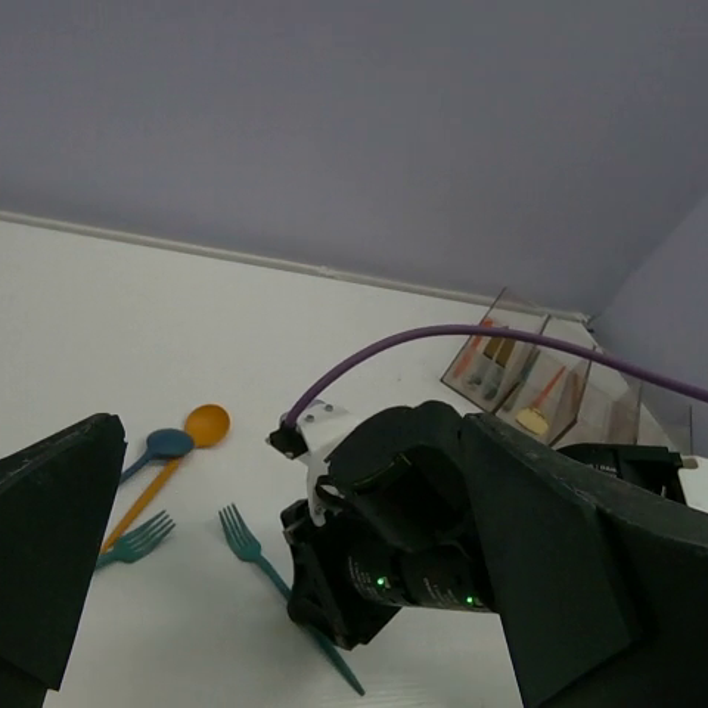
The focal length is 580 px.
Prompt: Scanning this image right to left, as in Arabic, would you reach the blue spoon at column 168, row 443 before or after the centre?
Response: after

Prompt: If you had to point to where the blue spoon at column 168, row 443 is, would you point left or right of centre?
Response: left

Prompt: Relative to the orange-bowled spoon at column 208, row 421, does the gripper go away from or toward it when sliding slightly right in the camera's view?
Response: away from

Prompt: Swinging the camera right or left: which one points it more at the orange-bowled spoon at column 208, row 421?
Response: left

